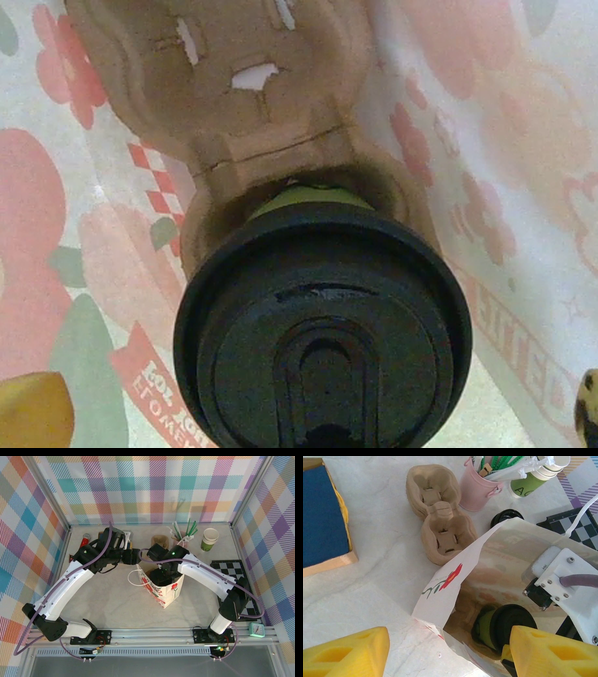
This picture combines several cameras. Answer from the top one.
lateral/vertical alignment correction for the brown pulp carrier at 223,60
Answer:
4.5 cm to the left and 2.8 cm up should do it.
Can you tell me the distance from the gripper's fingers to the takeout coffee at 322,352?
Answer:
4.4 cm in a straight line.
The brown pulp carrier at 223,60: how far in front of the fingers, along the direction the hand points?
Answer:
Approximately 17.5 cm.
